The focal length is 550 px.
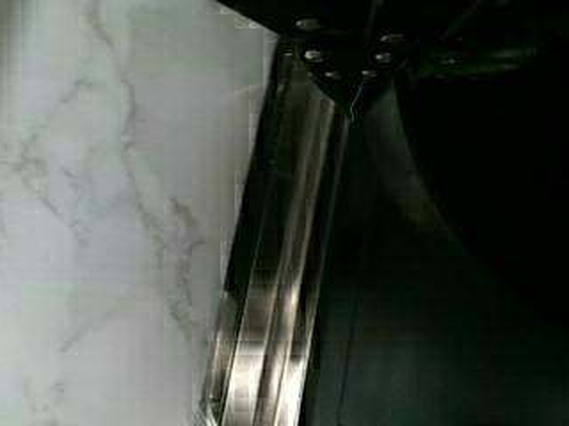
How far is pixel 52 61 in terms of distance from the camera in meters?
0.245

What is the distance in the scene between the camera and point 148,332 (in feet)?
0.809

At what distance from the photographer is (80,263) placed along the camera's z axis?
0.239 metres

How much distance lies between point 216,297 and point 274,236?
4.8 centimetres

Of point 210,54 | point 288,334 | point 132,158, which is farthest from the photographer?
point 210,54

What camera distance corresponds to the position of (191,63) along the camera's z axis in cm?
26.9

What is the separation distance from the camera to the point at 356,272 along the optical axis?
0.260 metres

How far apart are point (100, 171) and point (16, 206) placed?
38 millimetres

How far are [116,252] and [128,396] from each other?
0.063m

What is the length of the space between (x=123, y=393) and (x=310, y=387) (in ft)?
0.268

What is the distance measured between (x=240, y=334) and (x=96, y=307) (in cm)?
6.6

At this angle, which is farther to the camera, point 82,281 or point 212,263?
point 212,263

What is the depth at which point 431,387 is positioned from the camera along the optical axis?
0.891ft

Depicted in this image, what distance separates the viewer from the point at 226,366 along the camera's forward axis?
226 millimetres

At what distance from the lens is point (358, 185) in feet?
0.856

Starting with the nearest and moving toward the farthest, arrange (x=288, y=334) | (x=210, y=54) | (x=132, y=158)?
(x=288, y=334) < (x=132, y=158) < (x=210, y=54)

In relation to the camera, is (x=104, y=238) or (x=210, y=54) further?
(x=210, y=54)

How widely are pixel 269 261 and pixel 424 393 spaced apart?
0.346 ft

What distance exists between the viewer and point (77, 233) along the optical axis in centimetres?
24.0

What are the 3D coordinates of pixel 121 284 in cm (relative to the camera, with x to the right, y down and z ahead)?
(-7.3, 3.2, 24.5)

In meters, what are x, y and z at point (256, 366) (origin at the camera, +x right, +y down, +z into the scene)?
(-0.011, 0.063, 0.226)

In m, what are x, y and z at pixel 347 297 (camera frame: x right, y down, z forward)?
(0.029, 0.039, 0.257)
